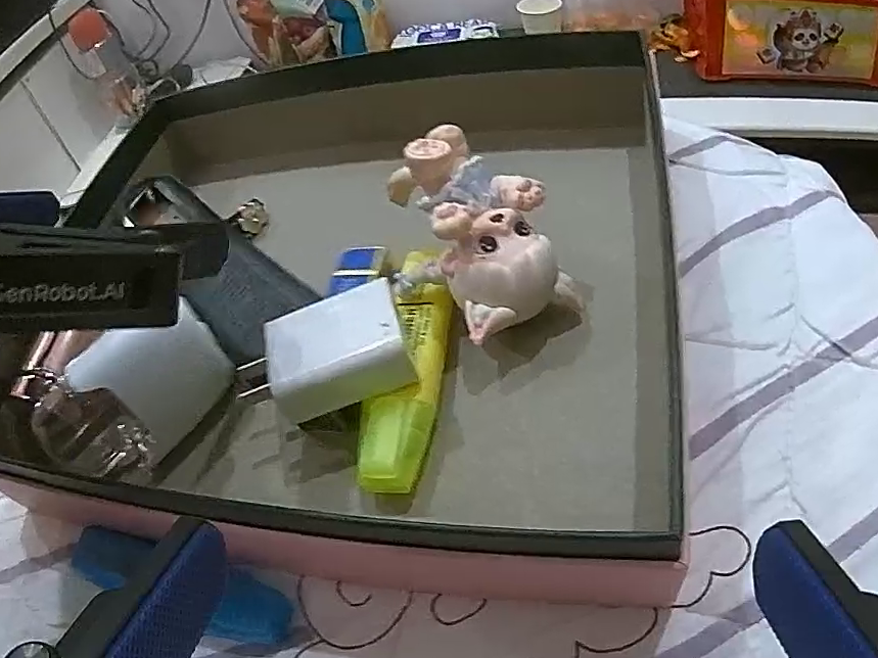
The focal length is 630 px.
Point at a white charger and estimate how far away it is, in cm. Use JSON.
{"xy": [338, 359], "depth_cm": 20.0}
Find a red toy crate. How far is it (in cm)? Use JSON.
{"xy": [789, 30], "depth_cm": 77.1}
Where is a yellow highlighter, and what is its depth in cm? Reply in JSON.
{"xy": [408, 396], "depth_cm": 21.2}
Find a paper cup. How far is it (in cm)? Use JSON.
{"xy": [538, 14], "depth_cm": 91.8}
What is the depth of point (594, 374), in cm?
22.5
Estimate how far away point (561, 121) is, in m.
0.303
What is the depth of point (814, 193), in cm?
26.1
